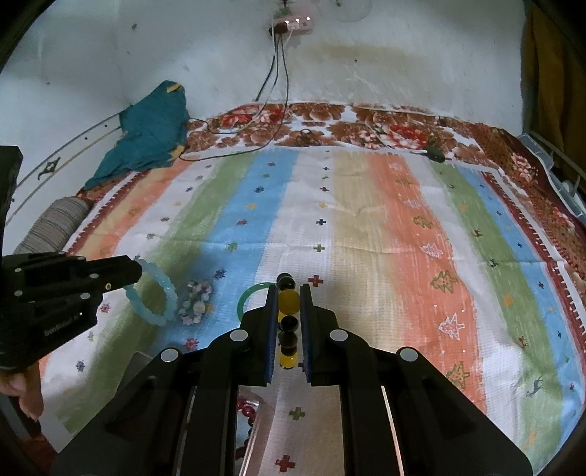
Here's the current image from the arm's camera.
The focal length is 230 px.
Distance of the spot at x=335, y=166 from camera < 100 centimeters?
yes
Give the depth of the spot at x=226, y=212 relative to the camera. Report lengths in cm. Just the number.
42.9
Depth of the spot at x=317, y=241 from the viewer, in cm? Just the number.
34.6
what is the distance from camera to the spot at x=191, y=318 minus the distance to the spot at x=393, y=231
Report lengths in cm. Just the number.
-8.4
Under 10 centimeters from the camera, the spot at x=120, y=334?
no
